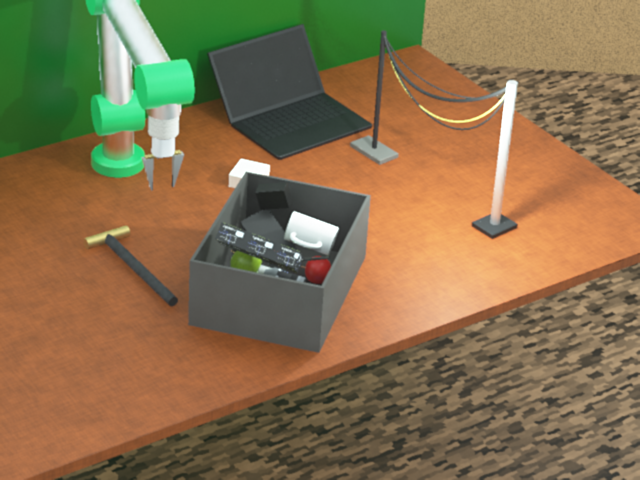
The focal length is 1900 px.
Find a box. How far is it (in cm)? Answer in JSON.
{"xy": [259, 247], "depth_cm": 408.8}
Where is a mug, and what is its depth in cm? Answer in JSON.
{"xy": [311, 233], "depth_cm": 425.1}
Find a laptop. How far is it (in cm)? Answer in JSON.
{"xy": [280, 95], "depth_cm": 499.5}
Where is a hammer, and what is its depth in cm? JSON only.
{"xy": [130, 260], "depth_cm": 432.6}
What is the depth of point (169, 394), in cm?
395.6
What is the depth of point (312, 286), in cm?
402.1
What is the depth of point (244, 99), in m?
4.933
